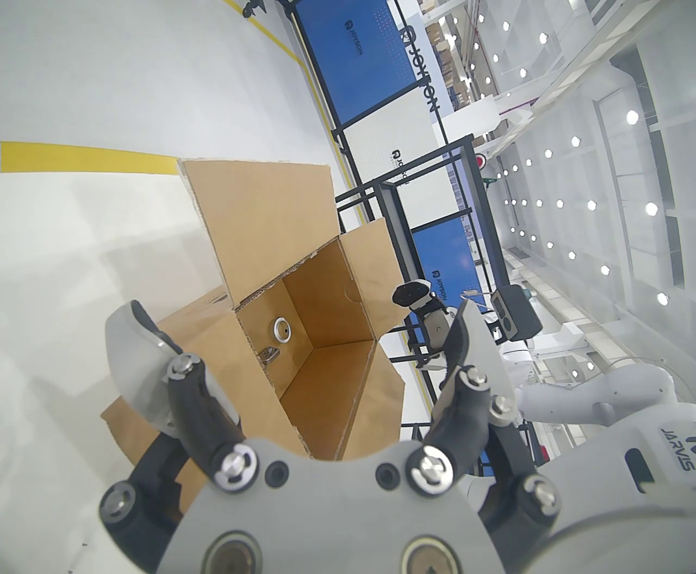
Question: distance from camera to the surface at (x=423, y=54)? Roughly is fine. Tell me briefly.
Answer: Maybe 2.6 meters.

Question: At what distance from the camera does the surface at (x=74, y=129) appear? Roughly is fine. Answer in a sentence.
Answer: It's 0.8 meters away.

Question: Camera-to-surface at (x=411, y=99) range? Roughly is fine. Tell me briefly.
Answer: Maybe 2.6 meters.

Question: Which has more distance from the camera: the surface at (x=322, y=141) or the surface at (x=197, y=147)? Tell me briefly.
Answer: the surface at (x=322, y=141)

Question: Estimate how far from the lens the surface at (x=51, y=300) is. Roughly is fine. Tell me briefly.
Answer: 0.2 meters from the camera.

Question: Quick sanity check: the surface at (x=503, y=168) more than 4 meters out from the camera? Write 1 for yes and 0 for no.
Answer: 1

